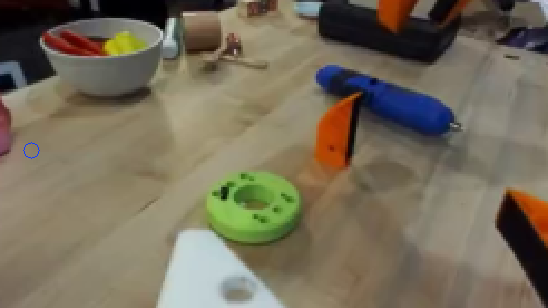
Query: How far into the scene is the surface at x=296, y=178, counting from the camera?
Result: 48.3 cm
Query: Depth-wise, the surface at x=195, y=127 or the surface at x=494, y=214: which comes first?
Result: the surface at x=494, y=214
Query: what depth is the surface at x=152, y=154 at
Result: 51.3 cm
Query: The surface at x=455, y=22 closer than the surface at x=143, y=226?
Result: no
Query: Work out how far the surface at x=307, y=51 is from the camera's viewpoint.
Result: 80.6 cm
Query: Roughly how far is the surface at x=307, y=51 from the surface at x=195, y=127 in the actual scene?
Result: 32.3 cm
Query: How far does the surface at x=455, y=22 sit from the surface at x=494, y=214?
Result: 49.0 cm
